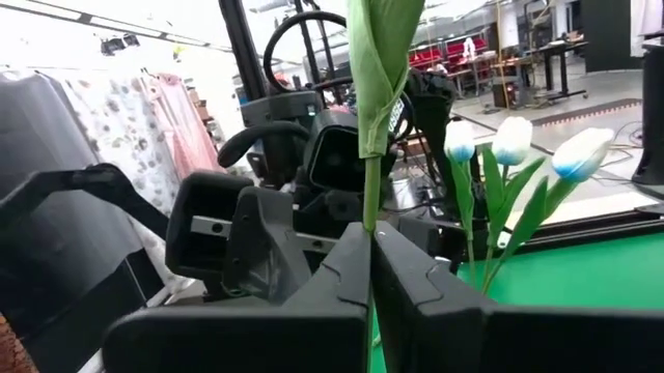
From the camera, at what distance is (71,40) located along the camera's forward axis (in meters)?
3.520

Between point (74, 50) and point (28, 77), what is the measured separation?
1.778 m

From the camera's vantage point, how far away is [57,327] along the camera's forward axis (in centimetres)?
196.2

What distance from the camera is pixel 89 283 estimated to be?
7.282 feet

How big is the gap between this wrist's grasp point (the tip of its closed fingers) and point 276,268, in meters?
0.075

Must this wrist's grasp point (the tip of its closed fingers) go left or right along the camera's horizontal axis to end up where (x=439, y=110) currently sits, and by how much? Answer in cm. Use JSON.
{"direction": "right", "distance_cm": 15.0}

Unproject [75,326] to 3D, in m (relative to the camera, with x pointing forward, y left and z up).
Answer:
(2.059, 1.575, -0.879)

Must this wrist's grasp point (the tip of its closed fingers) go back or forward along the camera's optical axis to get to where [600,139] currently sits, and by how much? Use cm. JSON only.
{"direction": "forward", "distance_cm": 15.9}

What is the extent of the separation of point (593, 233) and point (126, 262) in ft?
9.449

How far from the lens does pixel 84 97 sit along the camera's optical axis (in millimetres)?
2475

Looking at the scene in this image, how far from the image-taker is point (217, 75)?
4989mm

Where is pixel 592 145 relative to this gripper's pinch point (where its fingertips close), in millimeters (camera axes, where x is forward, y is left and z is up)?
(162, -202, 50)

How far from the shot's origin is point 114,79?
2.817 meters

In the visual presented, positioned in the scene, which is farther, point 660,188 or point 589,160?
point 660,188

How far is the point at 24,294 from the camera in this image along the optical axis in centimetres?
183.6

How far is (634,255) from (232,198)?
0.728 metres

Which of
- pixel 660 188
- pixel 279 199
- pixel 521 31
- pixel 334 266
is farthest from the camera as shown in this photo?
pixel 521 31

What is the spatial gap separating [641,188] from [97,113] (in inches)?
163.33

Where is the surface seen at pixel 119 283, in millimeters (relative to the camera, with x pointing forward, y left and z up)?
(2452, 1547, -726)

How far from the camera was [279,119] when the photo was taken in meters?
0.280

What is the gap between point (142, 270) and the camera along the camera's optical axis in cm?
272.9

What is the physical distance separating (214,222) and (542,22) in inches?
266.16

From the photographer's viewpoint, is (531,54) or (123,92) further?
(531,54)

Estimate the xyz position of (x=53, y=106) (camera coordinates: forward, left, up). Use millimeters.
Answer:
(2217, 1841, 521)

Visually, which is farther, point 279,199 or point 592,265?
point 592,265

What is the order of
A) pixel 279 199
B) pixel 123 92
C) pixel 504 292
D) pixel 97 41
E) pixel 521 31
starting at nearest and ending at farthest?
pixel 279 199, pixel 504 292, pixel 123 92, pixel 97 41, pixel 521 31

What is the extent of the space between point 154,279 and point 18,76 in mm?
1714
